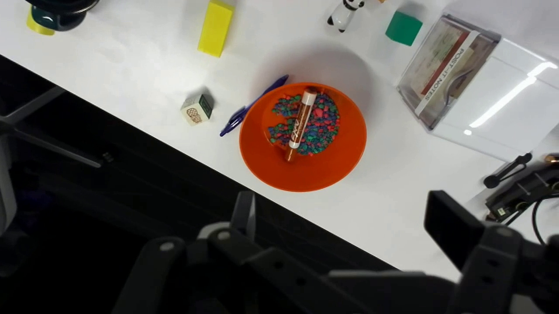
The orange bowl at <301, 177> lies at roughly 0.51 m from the camera.
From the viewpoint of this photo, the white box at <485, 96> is 0.33 m away.
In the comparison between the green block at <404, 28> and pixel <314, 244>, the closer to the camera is the green block at <404, 28>.
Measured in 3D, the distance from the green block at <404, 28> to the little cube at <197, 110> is 0.29 m.
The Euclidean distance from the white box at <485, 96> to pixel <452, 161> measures 0.23 m.
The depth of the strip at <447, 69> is 0.35 m.
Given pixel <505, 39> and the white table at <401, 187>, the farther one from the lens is the white table at <401, 187>.
